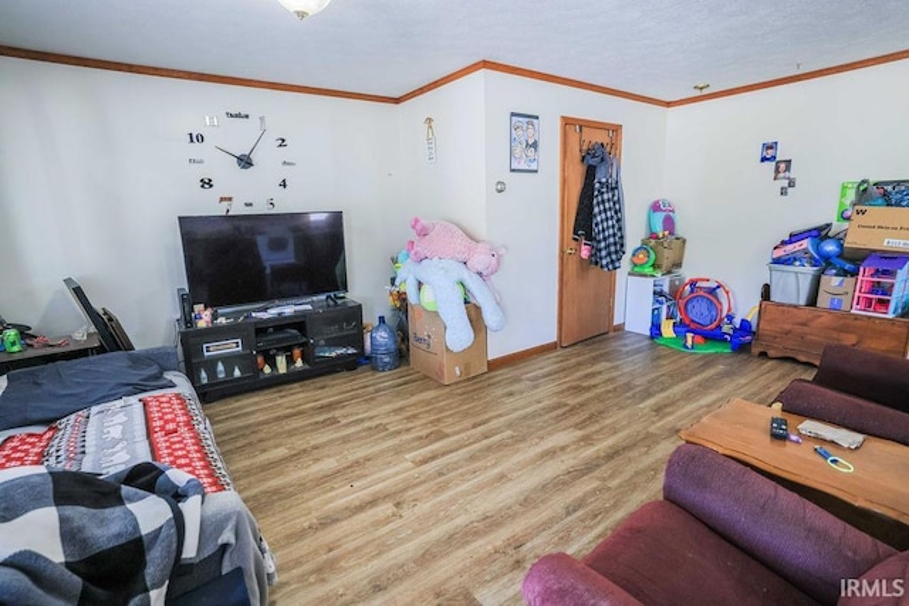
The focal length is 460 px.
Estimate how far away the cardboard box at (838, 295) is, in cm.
353.9
